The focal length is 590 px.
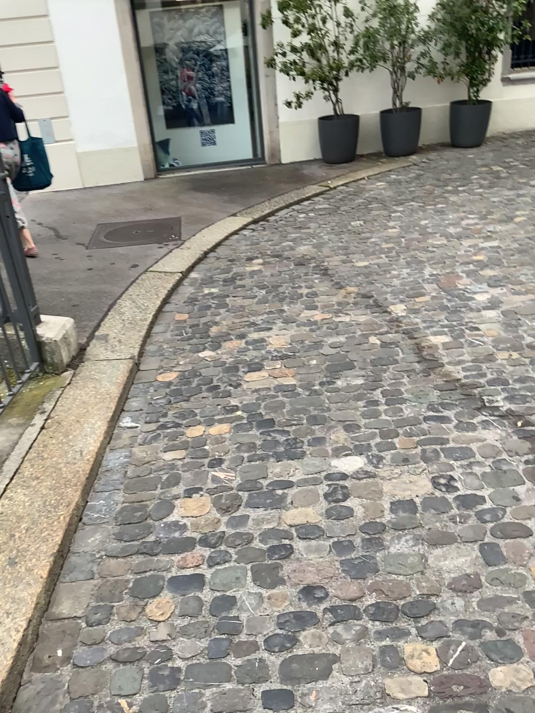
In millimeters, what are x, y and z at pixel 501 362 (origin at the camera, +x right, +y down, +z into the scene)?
(1190, 68, 3004)

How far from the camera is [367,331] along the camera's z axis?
3391 millimetres

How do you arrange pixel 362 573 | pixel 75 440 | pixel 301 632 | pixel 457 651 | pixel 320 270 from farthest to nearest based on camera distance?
pixel 320 270 > pixel 75 440 > pixel 362 573 > pixel 301 632 > pixel 457 651

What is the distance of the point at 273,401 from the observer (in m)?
2.83

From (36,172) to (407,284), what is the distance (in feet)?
7.76

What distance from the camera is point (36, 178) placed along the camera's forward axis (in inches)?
120

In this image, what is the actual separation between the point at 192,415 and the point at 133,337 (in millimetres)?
987

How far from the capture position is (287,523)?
6.85 feet

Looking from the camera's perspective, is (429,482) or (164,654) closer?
(164,654)

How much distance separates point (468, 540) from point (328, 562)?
0.47 metres

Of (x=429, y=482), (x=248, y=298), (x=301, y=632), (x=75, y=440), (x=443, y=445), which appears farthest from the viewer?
(x=248, y=298)

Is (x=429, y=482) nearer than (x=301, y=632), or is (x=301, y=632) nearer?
(x=301, y=632)

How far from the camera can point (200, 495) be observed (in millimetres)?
2271

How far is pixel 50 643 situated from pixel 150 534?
467mm

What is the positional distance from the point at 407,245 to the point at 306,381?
2.14 m

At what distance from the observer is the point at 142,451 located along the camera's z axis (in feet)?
8.45

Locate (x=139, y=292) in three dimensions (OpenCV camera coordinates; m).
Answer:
(-0.91, -0.41, 4.28)

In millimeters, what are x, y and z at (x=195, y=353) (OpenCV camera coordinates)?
(-405, 28, 3377)

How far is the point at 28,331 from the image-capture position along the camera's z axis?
300 centimetres

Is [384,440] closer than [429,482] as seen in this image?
No

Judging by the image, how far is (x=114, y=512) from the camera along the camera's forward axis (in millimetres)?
2229

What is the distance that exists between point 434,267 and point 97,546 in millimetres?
3049

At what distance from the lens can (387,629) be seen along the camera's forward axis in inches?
65.7
